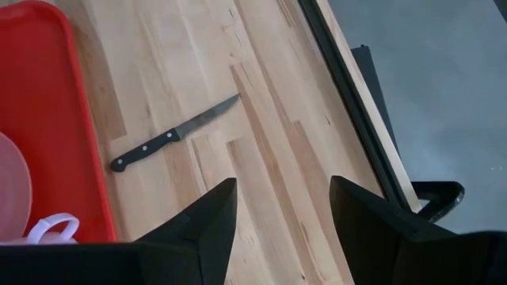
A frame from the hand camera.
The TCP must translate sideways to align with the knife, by 0.134 m to the left.
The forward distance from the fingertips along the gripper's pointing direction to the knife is 0.254 m.
